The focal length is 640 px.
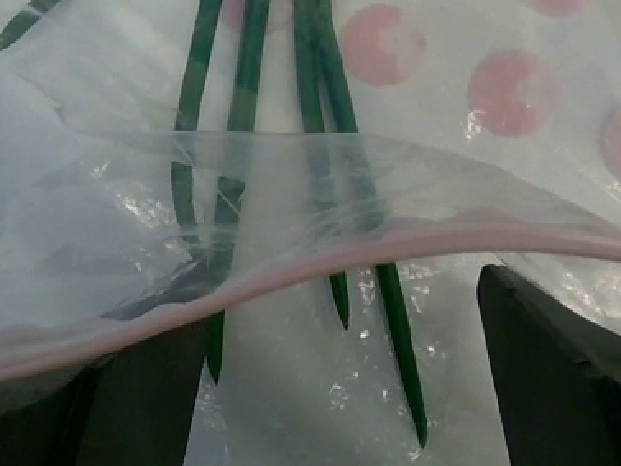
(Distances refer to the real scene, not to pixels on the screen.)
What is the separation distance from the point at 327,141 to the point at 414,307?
0.185 ft

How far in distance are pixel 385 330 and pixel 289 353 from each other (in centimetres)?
2.8

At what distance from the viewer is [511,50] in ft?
0.595

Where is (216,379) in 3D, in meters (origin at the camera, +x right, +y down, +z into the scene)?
(-0.027, 0.041, 0.184)

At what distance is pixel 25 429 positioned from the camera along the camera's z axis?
6.9cm

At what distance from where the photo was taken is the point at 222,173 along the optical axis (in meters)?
0.195

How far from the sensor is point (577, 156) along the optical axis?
176 millimetres

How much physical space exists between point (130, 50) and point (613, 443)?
0.588ft

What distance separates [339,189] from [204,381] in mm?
67

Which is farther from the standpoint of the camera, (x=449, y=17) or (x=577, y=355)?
(x=449, y=17)

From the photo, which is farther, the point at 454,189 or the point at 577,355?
the point at 454,189

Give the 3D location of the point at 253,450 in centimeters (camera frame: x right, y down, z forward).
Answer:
(-1.6, 6.0, 18.0)

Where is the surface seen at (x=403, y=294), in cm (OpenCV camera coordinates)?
(2.7, 1.7, 18.6)

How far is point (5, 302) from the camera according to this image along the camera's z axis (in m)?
0.188

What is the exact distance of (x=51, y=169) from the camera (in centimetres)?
19.7

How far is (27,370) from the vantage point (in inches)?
3.49

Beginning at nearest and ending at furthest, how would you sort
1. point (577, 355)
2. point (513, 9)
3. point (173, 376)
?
1. point (577, 355)
2. point (173, 376)
3. point (513, 9)

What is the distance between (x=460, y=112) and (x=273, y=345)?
3.43 inches

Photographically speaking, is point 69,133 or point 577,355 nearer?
point 577,355

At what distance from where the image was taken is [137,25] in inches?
8.01

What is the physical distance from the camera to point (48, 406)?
0.074 metres

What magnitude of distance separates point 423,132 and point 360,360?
69mm

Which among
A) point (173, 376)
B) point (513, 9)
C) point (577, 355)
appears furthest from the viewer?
point (513, 9)
